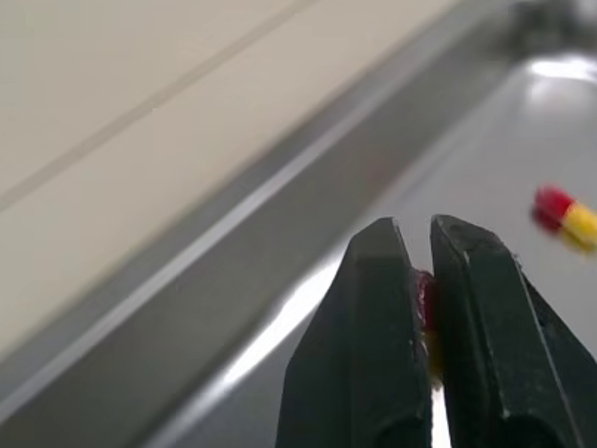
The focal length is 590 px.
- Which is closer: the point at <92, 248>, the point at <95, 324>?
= point at <95, 324>
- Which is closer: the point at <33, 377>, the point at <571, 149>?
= point at <33, 377>
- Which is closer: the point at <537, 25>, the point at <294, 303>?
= point at <294, 303>
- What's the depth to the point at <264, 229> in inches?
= 5.5
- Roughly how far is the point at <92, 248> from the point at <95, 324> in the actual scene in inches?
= 1.6
